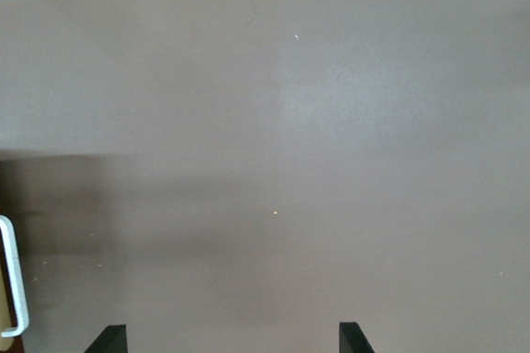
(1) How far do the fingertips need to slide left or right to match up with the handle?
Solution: left by 0.307 m
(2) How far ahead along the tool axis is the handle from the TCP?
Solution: 0.298 m
